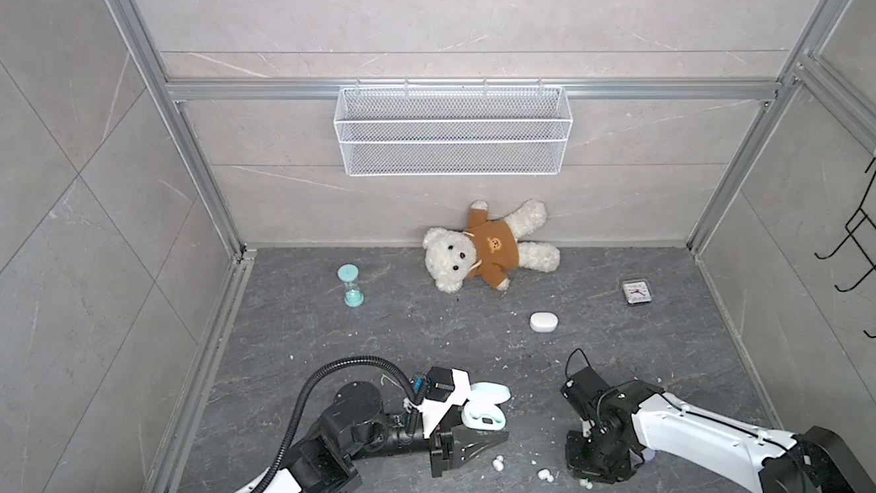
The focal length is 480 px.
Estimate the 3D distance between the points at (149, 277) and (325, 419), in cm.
59.7
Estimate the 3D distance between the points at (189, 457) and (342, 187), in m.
0.648
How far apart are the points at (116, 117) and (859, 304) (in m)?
1.293
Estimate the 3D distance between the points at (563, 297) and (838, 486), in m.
0.680
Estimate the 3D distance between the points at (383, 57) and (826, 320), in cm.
94.4
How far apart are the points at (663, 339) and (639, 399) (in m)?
0.472
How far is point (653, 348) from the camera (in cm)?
104.0
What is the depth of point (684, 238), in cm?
127.3
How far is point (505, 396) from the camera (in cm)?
63.2
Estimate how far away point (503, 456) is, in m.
0.883
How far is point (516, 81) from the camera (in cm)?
92.8
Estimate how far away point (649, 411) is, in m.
0.614
